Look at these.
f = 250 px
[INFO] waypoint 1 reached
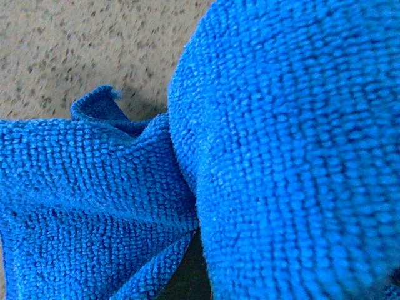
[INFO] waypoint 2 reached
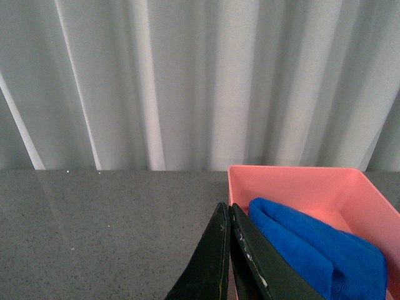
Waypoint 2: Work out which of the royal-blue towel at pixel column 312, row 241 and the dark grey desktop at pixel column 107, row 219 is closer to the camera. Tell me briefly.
Closer: the royal-blue towel
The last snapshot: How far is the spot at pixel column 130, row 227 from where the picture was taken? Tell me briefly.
Approximately 47.4 cm.
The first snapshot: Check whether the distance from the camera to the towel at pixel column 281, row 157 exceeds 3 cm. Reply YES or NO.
YES
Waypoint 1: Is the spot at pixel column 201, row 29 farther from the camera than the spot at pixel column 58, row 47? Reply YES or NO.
NO
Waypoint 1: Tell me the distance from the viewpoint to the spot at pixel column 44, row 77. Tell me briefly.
11.6 cm from the camera.
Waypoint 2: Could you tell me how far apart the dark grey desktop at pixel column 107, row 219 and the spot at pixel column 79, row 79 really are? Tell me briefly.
Around 29.0 cm.
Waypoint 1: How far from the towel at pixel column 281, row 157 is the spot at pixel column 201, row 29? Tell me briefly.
3.8 cm
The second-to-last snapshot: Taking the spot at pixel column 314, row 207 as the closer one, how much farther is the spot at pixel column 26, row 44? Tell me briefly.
by 6.7 cm
